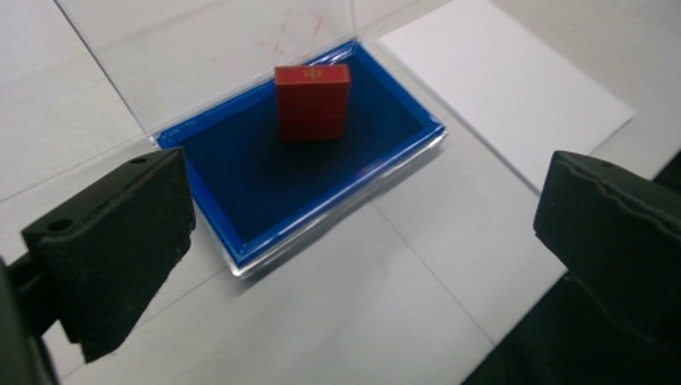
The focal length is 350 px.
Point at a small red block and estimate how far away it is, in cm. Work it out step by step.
Location: (312, 101)
Edges: (276, 104), (347, 100)
Size in the image = √((347 − 276)² + (104 − 100)²) = 71 px
Physical size ≈ 3.3 cm
Distance = focal length × physical size ÷ size in the image = 350 × 3.3 ÷ 71 = 16.3 cm
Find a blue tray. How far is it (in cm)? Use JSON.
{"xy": [241, 193], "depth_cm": 16.9}
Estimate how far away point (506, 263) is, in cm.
18.1
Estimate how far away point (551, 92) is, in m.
0.238
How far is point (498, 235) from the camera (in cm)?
18.8
